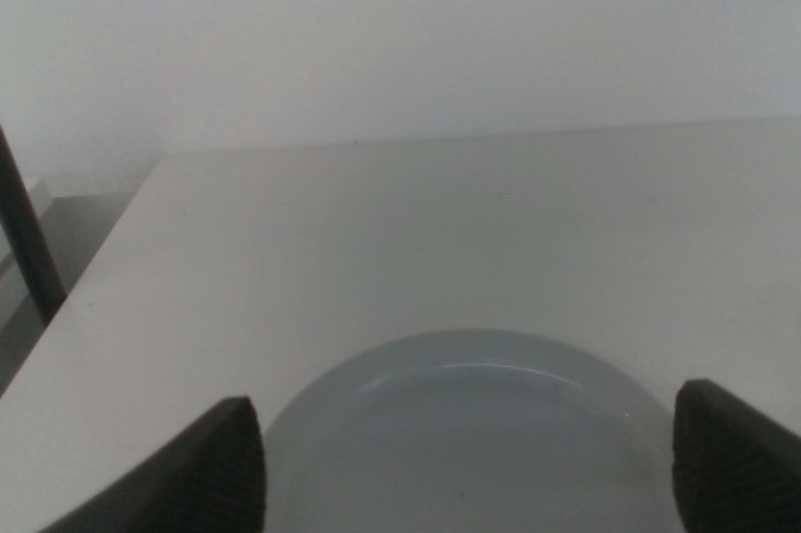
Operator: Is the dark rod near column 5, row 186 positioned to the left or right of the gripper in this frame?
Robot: Left.
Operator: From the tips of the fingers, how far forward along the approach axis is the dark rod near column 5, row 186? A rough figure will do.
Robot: 29 centimeters.
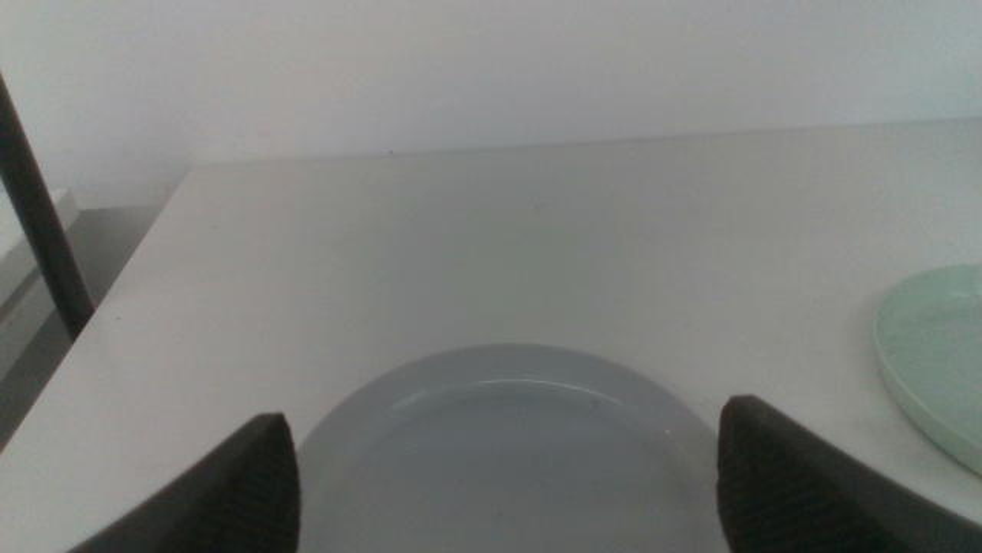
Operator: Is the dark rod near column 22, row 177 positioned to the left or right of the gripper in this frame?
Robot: Left.
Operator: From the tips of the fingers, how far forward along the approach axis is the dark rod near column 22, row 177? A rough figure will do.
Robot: 28 centimeters.
